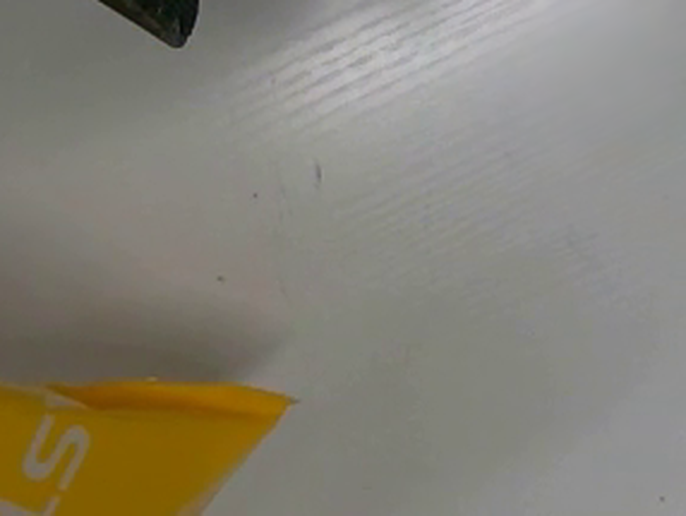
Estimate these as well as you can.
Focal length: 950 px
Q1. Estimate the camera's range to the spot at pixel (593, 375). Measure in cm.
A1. 35.9

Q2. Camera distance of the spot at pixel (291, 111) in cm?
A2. 32.8

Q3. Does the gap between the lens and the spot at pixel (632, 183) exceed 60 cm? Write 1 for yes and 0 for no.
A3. 0

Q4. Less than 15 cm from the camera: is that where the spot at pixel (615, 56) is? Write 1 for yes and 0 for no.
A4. 0

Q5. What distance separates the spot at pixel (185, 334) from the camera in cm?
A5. 34.7

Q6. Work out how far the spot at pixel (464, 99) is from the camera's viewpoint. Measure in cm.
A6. 33.0

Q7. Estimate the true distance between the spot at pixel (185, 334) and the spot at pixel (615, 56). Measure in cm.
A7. 18.3

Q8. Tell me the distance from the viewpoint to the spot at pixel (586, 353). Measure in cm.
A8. 35.7

